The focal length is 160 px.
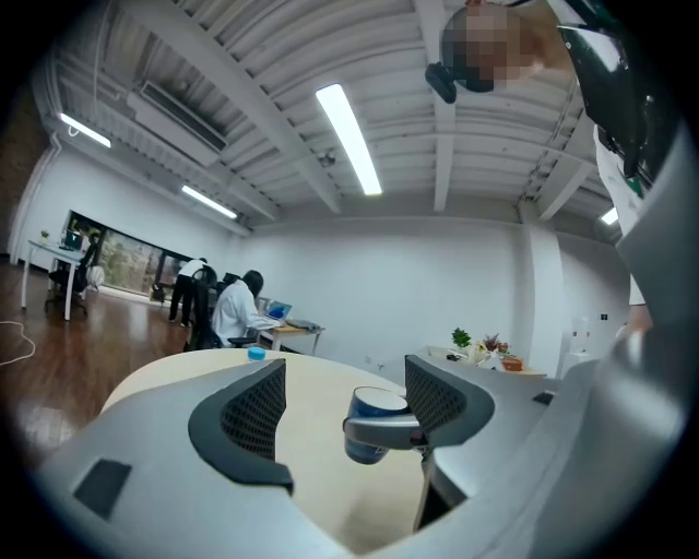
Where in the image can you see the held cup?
[368, 406]

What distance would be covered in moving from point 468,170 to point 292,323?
2936 millimetres

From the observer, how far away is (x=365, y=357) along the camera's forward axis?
7.691 ft

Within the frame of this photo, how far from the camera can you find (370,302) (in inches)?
98.33

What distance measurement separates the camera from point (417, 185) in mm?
2241

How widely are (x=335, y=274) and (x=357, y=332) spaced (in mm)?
1033

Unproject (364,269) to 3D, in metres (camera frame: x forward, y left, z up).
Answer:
(2.652, -0.291, 0.121)

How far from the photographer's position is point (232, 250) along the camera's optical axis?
4356 millimetres

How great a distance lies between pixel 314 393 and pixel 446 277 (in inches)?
89.82

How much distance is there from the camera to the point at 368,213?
272.1cm

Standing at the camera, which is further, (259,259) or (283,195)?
(259,259)

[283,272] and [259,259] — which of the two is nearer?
[283,272]

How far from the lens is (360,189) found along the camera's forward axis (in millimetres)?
2648

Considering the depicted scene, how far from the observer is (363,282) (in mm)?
2611

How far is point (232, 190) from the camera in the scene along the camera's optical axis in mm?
2611

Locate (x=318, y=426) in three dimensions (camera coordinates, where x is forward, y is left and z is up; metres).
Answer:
(0.349, 0.075, -0.404)

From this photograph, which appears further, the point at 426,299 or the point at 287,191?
the point at 287,191

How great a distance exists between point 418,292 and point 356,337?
1.167 meters
